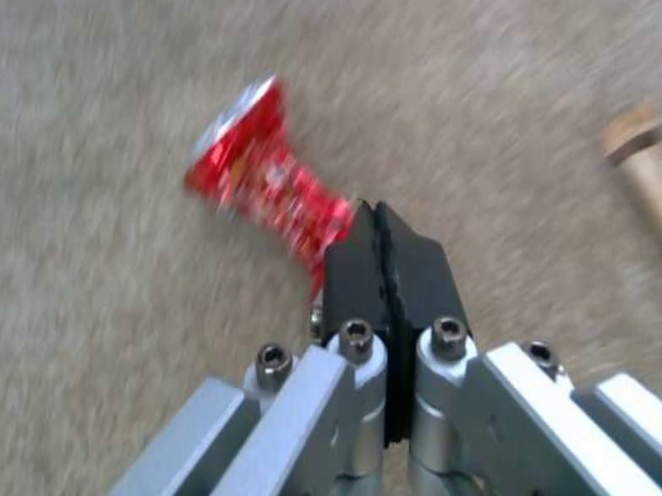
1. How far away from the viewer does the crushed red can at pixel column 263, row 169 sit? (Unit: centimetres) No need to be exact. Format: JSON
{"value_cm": 16}
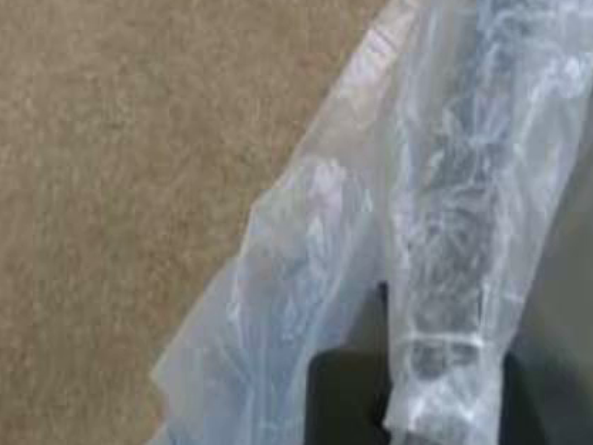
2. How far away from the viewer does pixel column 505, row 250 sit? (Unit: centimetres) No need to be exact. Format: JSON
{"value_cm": 10}
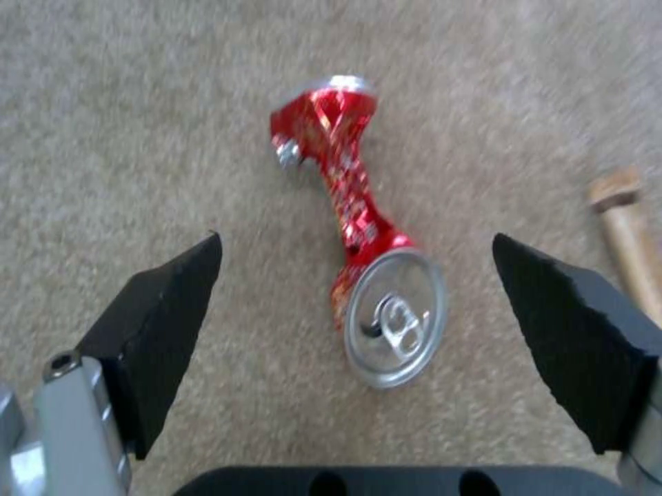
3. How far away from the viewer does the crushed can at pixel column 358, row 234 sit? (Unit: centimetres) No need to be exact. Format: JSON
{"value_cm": 15}
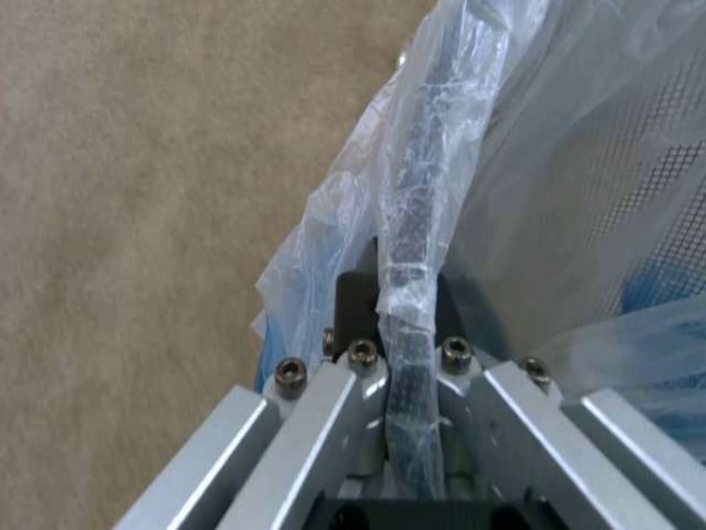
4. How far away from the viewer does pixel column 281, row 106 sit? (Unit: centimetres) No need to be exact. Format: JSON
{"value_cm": 51}
